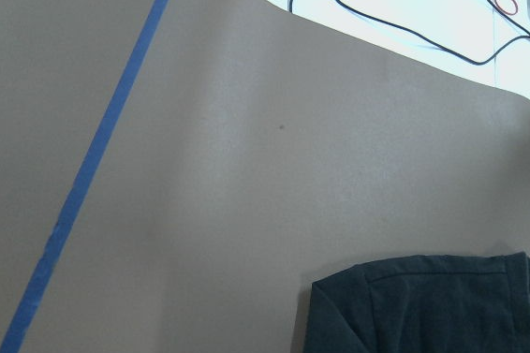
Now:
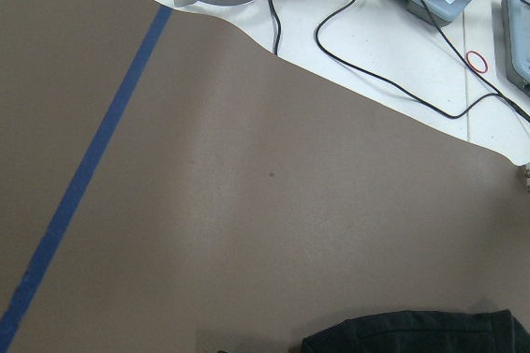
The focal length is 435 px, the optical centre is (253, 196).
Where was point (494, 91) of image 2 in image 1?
[525, 33]
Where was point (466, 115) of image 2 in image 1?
[494, 60]
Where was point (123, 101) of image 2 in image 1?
[135, 64]
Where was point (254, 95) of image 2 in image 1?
[263, 51]
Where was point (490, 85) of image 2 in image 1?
[520, 27]
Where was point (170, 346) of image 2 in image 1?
[189, 288]
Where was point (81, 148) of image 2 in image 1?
[99, 110]
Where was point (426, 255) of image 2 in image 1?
[439, 200]
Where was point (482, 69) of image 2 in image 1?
[512, 11]
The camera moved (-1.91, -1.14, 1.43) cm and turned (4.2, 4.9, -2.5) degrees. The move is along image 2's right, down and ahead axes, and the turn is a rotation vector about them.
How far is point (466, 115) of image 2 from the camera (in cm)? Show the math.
Same point in image 1: (494, 60)
Lens distortion: small
With the camera's turn undone = (494, 60) rotated by (-4.2, -4.9, 2.5) degrees = (448, 108)
Shift in x = 448 - 466 = -18 px
Pixels from centre = 448 - 253 = 195 px
Depth = (focal length × move right - pixels from centre × move ahead) / shift = (435 × (-1.91) - 195 × 1.43) / (-18) = (-830.85 - 278.85) / (-18) = -1109.7 / (-18) = 61.7 cm
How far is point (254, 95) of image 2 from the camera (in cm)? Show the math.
Same point in image 1: (263, 51)
Lens distortion: small
With the camera's turn undone = (263, 51) rotated by (-4.2, -4.9, 2.5) degrees = (231, 85)
Shift in x = 231 - 254 = -23 px
Pixels from centre = 231 - 253 = -22 px
Depth = (focal length × move right - pixels from centre × move ahead) / shift = (435 × (-1.91) - (-22) × 1.43) / (-23) = (-830.85 - (-31.46)) / (-23) = -799.39 / (-23) = 34.8 cm
